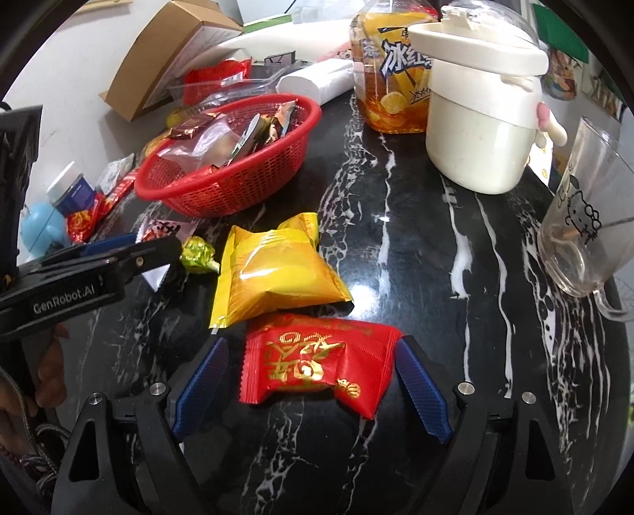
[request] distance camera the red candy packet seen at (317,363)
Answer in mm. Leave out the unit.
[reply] 101
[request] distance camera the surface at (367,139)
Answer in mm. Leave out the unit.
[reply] 235
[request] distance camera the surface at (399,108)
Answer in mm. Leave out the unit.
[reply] 202
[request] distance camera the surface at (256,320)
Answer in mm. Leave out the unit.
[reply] 129
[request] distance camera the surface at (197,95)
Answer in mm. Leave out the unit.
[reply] 318
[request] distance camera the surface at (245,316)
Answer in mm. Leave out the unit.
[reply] 118
